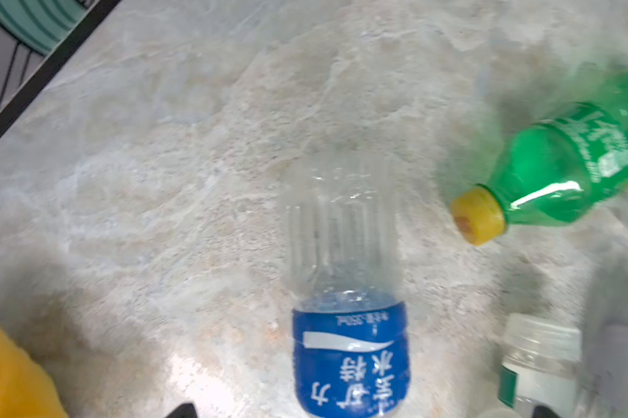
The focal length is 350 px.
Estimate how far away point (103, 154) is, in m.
0.216
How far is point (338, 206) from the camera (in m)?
0.232
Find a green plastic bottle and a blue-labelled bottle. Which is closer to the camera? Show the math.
Green plastic bottle: at (575, 158), depth ≈ 19.1 cm
Blue-labelled bottle: at (337, 195), depth ≈ 23.3 cm
Comparison: 19.1 < 23.3
Closer to the camera: green plastic bottle
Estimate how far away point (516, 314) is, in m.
0.220
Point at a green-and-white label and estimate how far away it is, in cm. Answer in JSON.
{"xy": [592, 129], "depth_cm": 19.3}
